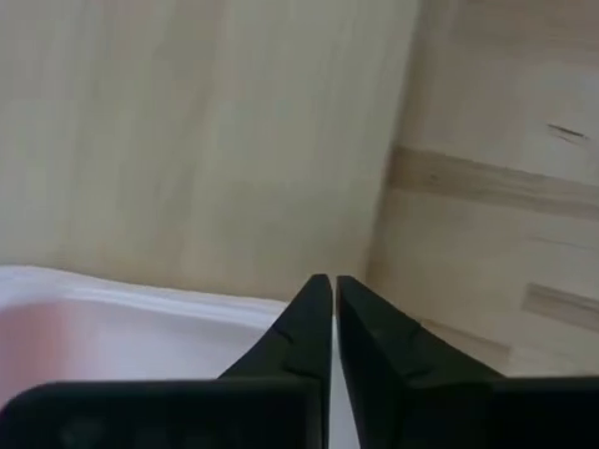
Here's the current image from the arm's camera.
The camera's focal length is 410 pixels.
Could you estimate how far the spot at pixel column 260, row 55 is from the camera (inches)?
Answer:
The depth is 6.2 inches.
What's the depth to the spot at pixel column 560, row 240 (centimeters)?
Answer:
Its depth is about 16.4 centimeters.
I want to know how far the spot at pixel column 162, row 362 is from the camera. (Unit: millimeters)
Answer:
It's about 169 millimeters away.
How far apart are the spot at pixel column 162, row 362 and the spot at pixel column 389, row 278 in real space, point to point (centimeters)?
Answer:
Straight line: 10.4 centimeters.
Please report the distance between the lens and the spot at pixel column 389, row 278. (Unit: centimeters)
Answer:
It's roughly 18.4 centimeters from the lens.
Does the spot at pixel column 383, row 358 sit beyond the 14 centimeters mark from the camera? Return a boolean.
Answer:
false
